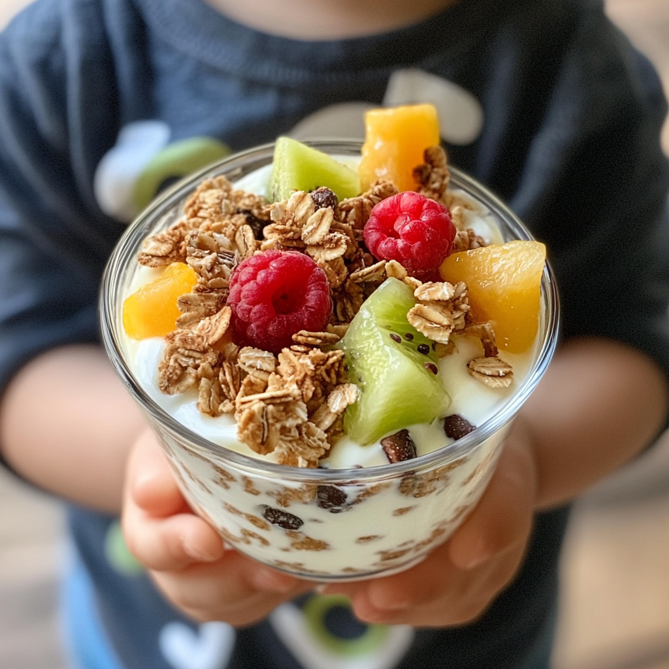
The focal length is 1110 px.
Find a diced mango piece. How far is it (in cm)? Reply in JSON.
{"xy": [502, 289], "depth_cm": 25.1}
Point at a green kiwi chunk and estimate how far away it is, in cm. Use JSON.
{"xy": [390, 368], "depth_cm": 23.7}
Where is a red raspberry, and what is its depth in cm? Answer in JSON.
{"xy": [277, 299], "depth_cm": 24.5}
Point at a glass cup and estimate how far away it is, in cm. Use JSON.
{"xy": [321, 498], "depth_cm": 24.1}
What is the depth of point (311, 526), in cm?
25.5
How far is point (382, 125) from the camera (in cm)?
27.6
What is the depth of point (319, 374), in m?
0.237
